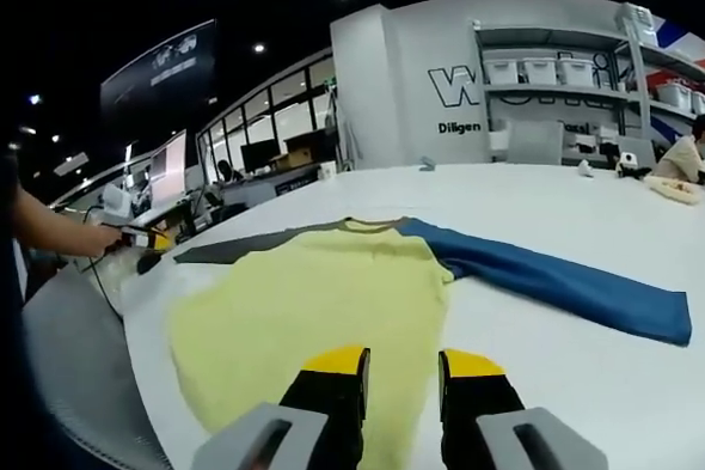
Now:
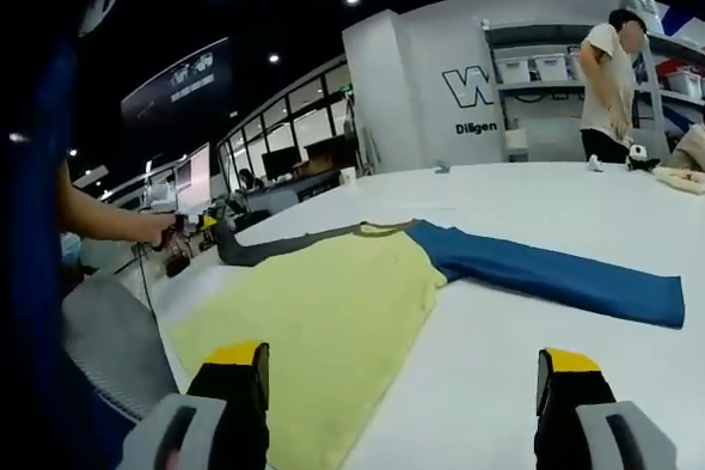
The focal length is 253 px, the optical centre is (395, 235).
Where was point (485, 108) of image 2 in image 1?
[470, 108]
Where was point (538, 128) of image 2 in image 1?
[522, 131]
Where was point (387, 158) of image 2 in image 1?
[367, 154]
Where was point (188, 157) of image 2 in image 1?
[164, 147]
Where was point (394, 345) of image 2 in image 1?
[395, 361]
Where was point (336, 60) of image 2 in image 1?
[321, 53]
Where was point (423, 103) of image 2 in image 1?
[407, 100]
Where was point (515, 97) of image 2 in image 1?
[501, 99]
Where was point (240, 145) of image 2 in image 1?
[220, 136]
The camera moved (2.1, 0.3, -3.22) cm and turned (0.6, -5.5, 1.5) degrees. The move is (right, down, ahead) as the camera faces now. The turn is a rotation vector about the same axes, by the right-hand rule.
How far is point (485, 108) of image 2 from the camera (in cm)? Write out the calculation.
Same point in image 1: (470, 108)
Lens distortion: too large to triangulate
Depth by eye: about 235.3 cm
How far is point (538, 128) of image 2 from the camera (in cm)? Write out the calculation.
Same point in image 1: (522, 131)
Lens distortion: too large to triangulate
Depth by eye: about 157.2 cm
